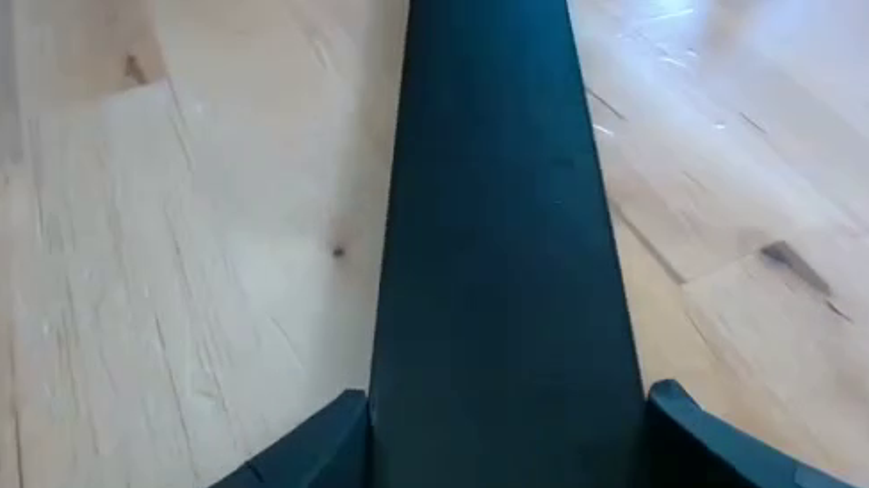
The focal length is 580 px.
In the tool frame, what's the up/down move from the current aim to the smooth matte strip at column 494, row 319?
Up 1.9 cm

